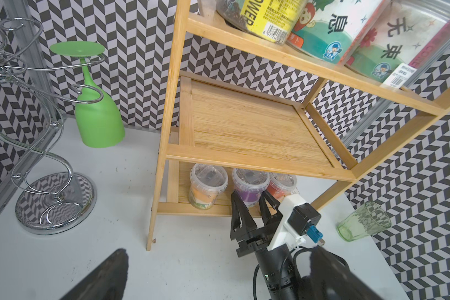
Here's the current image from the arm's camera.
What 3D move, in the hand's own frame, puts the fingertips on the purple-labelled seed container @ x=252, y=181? right 84 mm; down 135 mm; forward 234 mm
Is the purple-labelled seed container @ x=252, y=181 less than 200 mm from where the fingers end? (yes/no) no
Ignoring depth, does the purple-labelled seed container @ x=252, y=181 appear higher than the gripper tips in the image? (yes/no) yes
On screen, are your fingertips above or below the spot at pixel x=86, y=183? below
